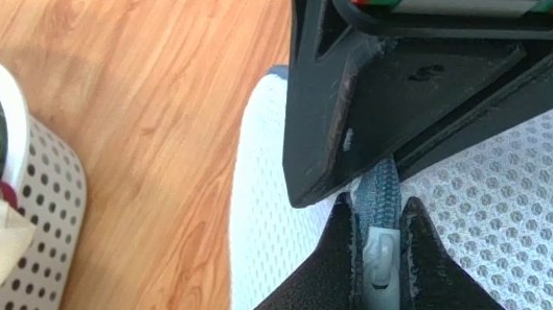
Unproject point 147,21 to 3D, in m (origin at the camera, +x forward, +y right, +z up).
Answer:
(0.484, -0.086, 0.092)

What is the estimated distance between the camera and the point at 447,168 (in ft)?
0.519

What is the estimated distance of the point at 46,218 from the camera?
15.83 inches

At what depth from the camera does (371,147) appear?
4.94 inches

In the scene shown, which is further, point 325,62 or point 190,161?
point 190,161

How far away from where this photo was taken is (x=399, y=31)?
80 mm

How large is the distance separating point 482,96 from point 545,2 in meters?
0.029

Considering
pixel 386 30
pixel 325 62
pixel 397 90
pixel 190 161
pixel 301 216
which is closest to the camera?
pixel 386 30

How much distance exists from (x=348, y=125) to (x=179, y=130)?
1.103 feet

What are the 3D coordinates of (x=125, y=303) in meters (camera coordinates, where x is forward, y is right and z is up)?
(0.418, -0.085, -0.086)

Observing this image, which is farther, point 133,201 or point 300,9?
point 133,201

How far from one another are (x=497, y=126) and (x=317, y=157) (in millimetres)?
37

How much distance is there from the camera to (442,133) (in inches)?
4.84

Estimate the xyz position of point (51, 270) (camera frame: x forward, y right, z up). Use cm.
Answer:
(41.2, -12.5, -6.5)

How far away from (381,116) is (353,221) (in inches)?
1.05

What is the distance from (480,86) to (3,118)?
0.348 m

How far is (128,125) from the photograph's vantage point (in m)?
0.461

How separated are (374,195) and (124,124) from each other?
35.0 cm

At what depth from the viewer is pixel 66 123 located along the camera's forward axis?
484 millimetres

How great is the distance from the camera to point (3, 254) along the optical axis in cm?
30.5

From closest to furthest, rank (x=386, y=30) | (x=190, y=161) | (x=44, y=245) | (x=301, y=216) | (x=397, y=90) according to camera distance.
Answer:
(x=386, y=30) < (x=397, y=90) < (x=301, y=216) < (x=44, y=245) < (x=190, y=161)

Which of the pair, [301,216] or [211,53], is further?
[211,53]

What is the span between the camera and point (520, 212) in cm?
14.8
